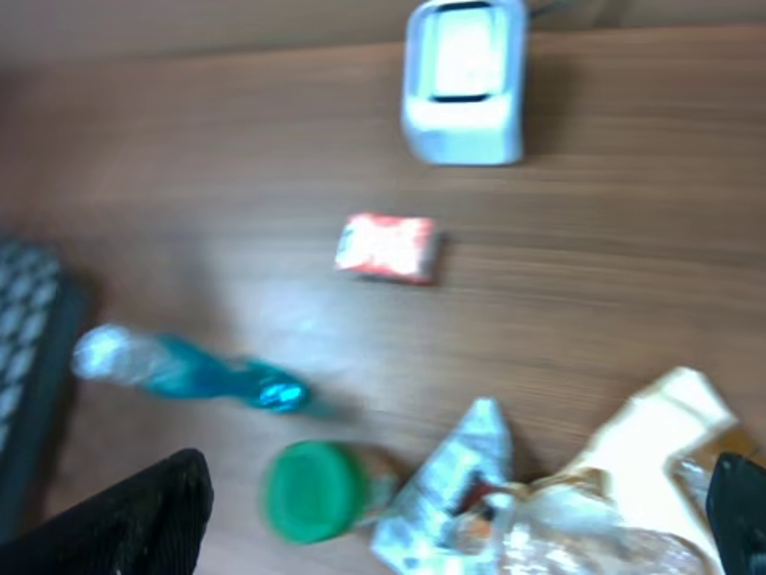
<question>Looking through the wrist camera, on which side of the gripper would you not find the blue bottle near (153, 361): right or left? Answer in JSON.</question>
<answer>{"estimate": "right"}</answer>
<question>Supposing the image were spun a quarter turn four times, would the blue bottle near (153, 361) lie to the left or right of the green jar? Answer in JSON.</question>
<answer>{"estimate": "left"}</answer>
